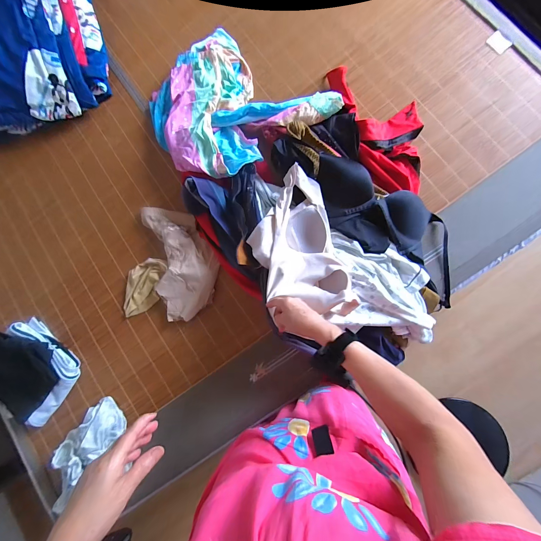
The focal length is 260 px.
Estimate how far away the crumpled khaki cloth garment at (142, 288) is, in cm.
76.1
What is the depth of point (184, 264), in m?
0.72
